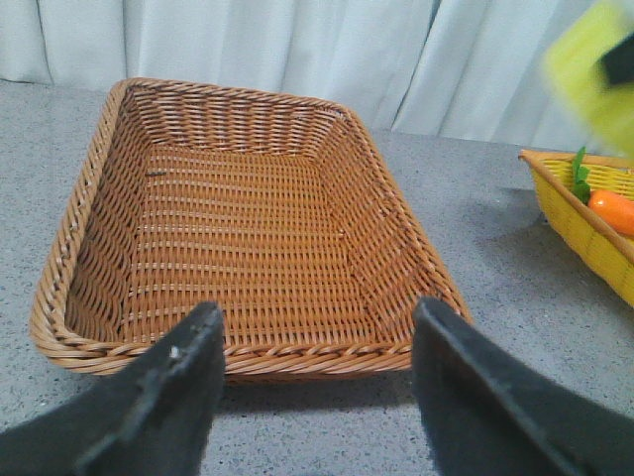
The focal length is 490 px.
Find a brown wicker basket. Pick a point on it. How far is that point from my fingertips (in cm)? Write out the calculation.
Where the fingertips would meet: pixel (316, 357), depth ≈ 11.6 cm
Brown wicker basket: pixel (256, 202), depth ≈ 44.6 cm
Ahead = object depth − fingertip depth = 44.6 − 11.6 = 33.0 cm
Right of the fingertips ≈ -5.6 cm
Down from the fingertips ≈ -4.7 cm
Straight-line distance = √(ahead² + right² + down²) = √(33.0² + (-5.6)² + (-4.7)²) = 33.8 cm
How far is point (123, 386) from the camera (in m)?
0.07
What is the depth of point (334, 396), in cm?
31.4
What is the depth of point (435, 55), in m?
0.62
